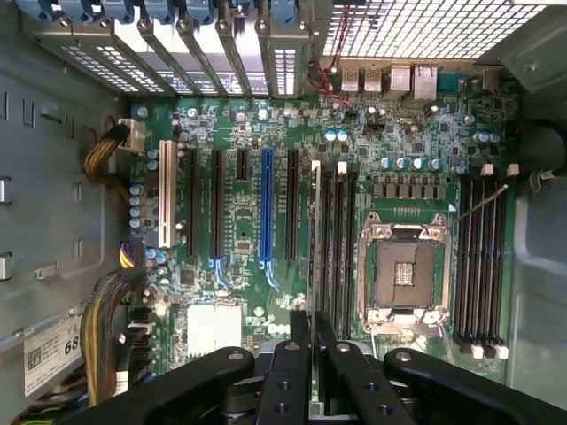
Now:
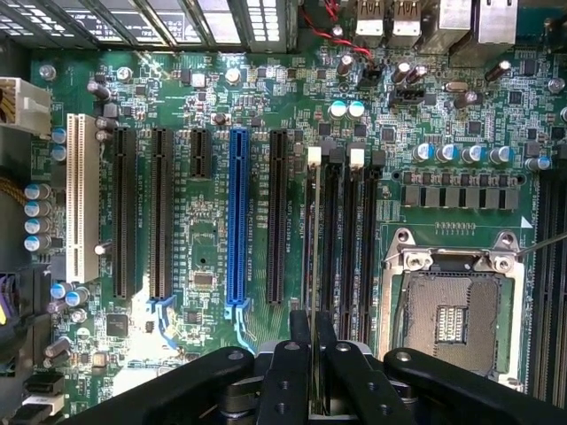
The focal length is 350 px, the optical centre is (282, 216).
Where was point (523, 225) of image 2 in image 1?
[450, 209]
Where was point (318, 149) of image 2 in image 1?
[318, 161]
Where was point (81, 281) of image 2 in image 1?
[168, 246]
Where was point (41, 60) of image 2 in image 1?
[138, 104]
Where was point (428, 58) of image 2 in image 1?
[388, 102]
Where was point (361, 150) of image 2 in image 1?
[345, 163]
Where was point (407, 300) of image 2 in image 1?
[376, 258]
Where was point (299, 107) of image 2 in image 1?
[306, 134]
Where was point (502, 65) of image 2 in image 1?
[433, 108]
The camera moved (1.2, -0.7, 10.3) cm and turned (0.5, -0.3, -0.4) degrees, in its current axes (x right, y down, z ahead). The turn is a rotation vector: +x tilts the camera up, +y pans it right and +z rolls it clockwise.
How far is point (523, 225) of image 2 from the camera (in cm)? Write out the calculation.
In image 1: (450, 209)
Lens distortion: small
Without the rotation = (450, 209) rotated by (-0.5, 0.3, 0.4) degrees = (452, 213)
Parallax in x = 452 - 523 = -71 px
Pixels from centre = 452 - 282 = 170 px
Depth = (focal length * move right - pixels from centre * move ahead) / parallax = (350 * 1.2 - 170 * 10.3) / (-71) = (420 - 1751) / (-71) = -1331 / (-71) = 18.7 cm
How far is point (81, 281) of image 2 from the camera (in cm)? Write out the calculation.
In image 1: (168, 246)
Lens distortion: small
Without the rotation = (168, 246) rotated by (-0.5, 0.3, 0.4) degrees = (170, 248)
Parallax in x = 170 - 81 = 89 px
Pixels from centre = 170 - 282 = -112 px
Depth = (focal length * move right - pixels from centre * move ahead) / parallax = (350 * 1.2 - (-112) * 10.3) / 89 = (420 - (-1153.6)) / 89 = 1573.6 / 89 = 17.7 cm
